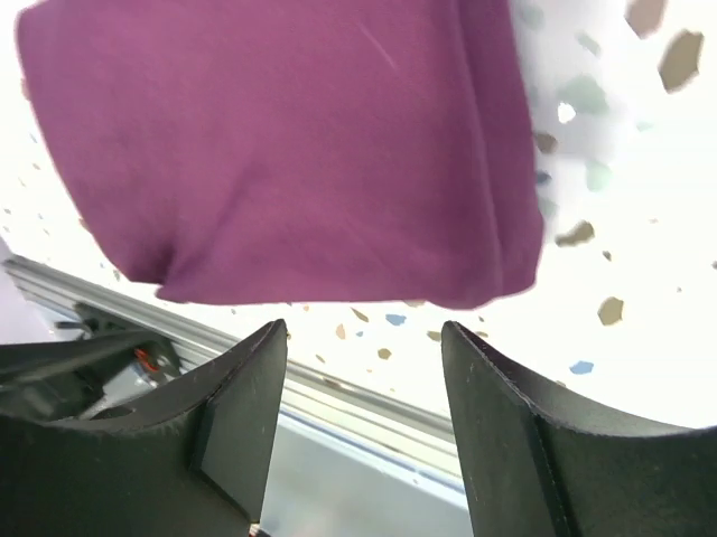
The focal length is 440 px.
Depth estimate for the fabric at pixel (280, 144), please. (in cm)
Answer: 19.1 centimetres
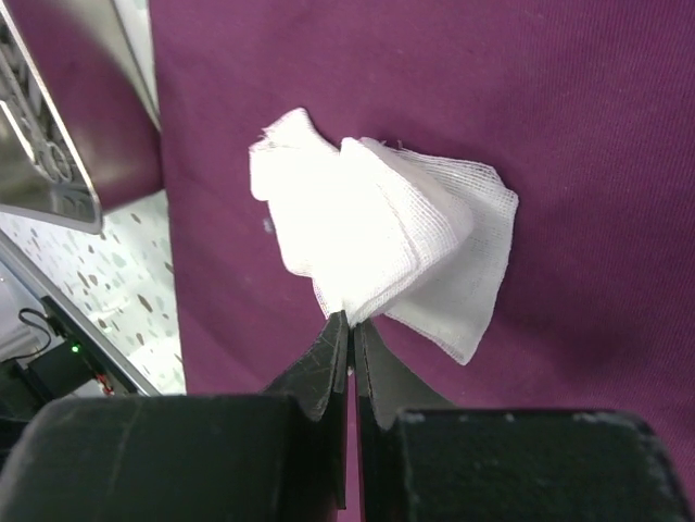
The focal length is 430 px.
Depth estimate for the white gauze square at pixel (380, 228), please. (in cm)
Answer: 12.2 centimetres
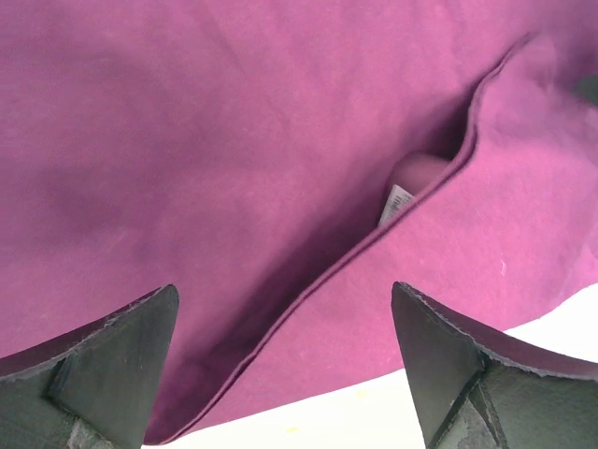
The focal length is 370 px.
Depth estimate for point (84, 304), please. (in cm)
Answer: 18.1 centimetres
